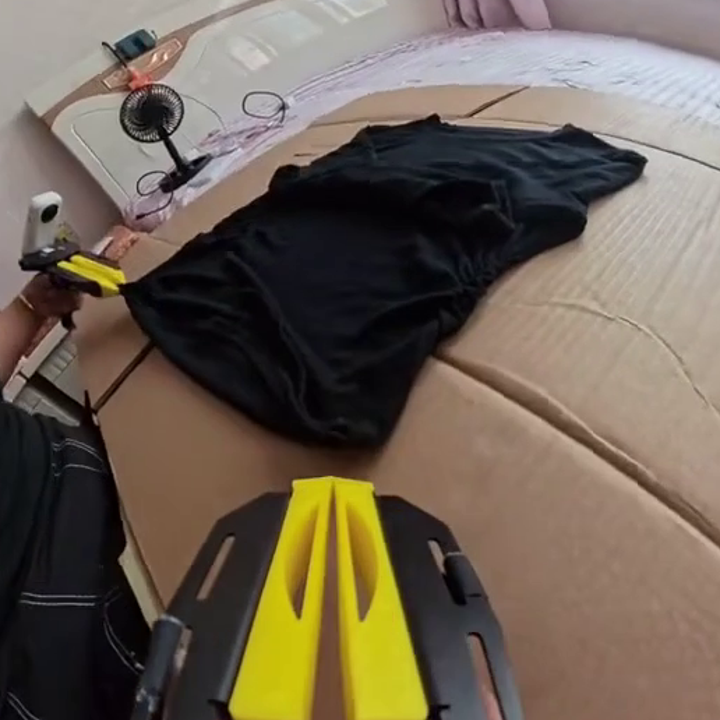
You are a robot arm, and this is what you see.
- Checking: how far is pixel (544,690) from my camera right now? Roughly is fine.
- 0.13 m
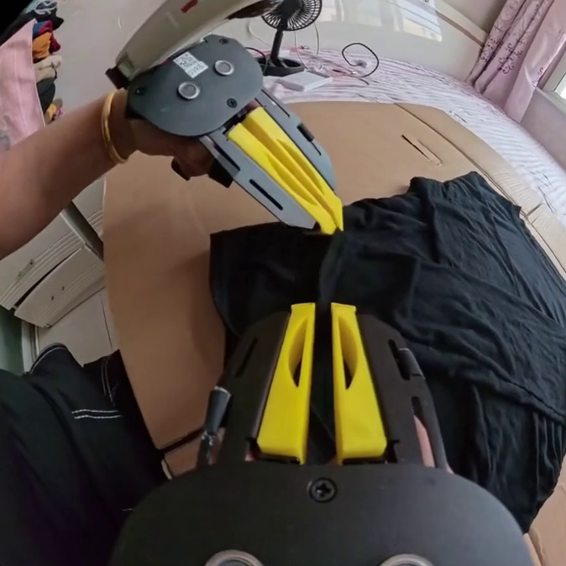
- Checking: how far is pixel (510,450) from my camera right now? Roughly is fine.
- 0.14 m
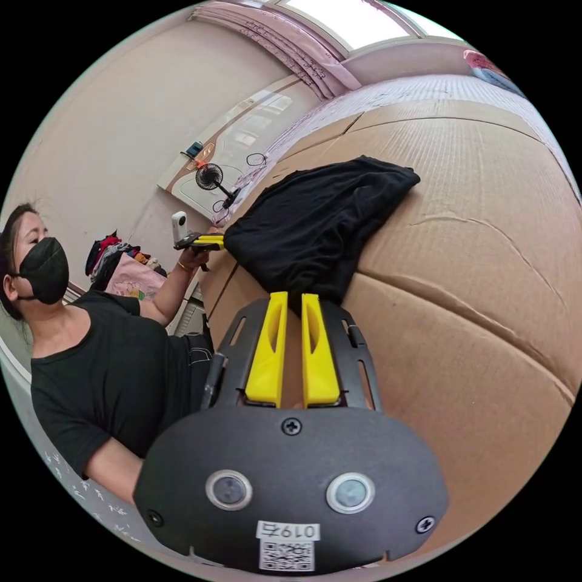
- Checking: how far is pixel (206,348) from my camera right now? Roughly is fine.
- 0.42 m
